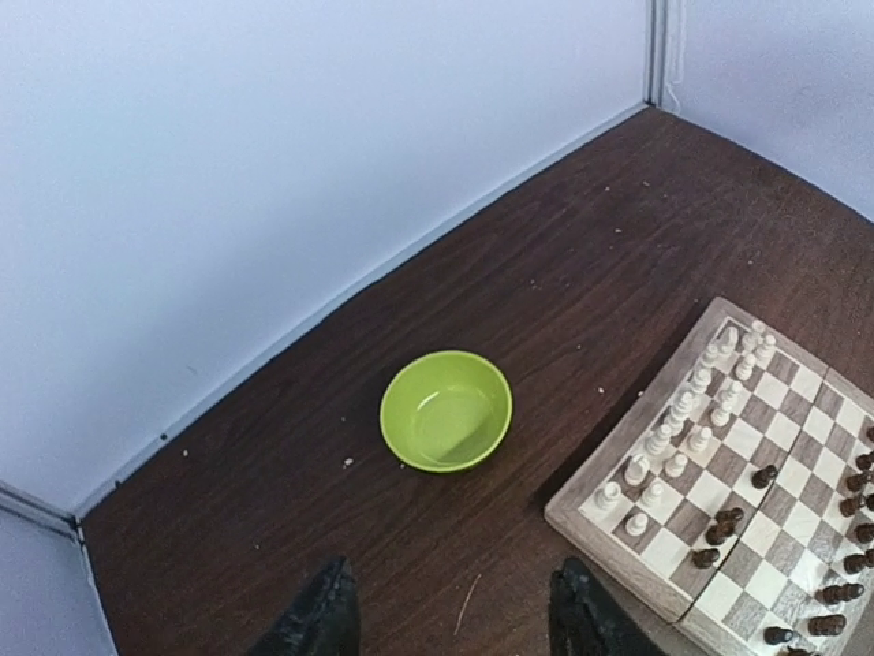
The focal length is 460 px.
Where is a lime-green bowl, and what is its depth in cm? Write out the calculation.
Position in the image: (447, 403)
Edges: (381, 412), (511, 412)
Size in the image = 511 - 381 = 130 px
True size ≈ 11.3 cm
Distance = focal length · true size / size in the image = 460 · 11.3 / 130 = 40.0 cm
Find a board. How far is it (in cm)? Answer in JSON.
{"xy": [799, 420], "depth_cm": 33.1}
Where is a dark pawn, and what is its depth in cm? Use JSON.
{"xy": [762, 479], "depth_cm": 30.2}
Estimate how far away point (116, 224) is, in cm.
34.6
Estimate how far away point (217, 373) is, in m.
0.515
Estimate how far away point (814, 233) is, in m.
0.476
